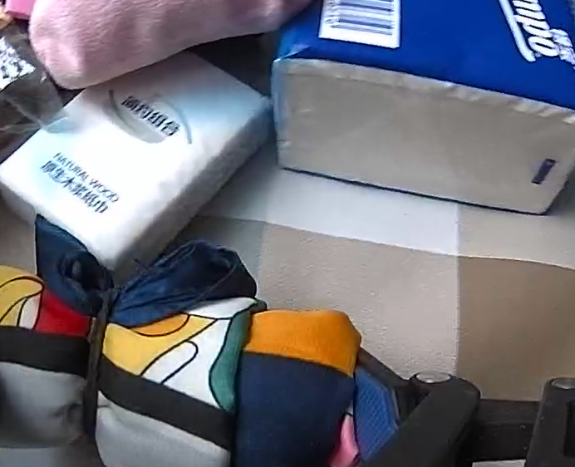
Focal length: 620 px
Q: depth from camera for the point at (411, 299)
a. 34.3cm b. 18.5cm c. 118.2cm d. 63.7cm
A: b
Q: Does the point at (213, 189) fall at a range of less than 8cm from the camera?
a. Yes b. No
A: b
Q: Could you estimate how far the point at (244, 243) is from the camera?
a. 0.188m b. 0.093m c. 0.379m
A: a
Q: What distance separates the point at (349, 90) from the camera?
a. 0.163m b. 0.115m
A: a
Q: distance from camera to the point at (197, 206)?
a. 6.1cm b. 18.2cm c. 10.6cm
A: b
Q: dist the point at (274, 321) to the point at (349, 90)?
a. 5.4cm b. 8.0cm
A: b
